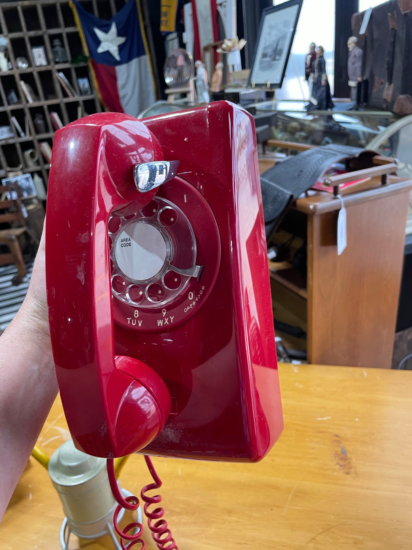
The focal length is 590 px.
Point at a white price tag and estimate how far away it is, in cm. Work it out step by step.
Position in the image: (342, 229)
Edges: (339, 255), (341, 198)
Span in the image = sqrt((341 - 339)**2 + (255 - 198)**2) = 57 px
Actual span ~ 13.4 cm
Depth = focal length * actual span / span in the image = 590 * 13.4 / 57 = 138.7 cm
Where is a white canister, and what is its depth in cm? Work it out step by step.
Position in the image: (82, 490)
Edges: (65, 443), (99, 536)
Span in the image = sqrt((99 - 65)**2 + (536 - 443)**2) = 99 px
Actual span ~ 15.1 cm
Depth = focal length * actual span / span in the image = 590 * 15.1 / 99 = 90.0 cm
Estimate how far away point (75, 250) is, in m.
0.685
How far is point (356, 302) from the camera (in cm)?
156.3
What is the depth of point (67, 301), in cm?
68.6
